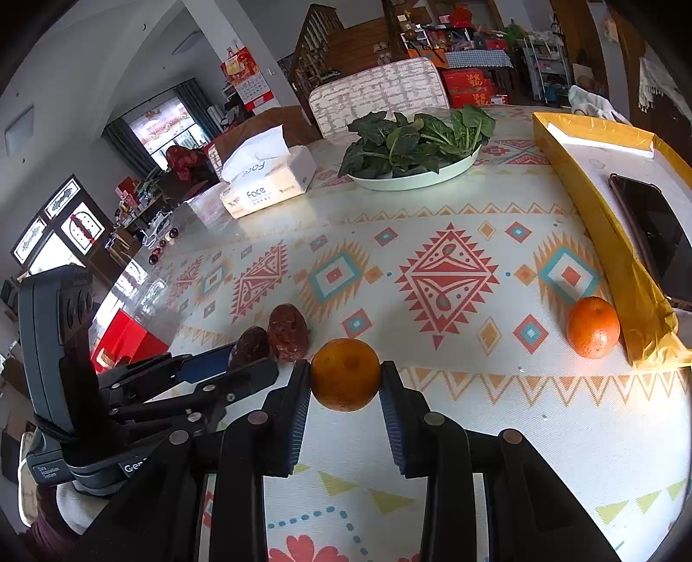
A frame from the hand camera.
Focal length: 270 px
Estimate depth: the point at column 248, row 183.

13.8 inches.

Pick the farther one: the point at column 400, row 205 or the point at column 288, row 442.

The point at column 400, row 205.

what's the real distance the point at column 202, row 346 to the point at column 248, row 183

9.7 inches.

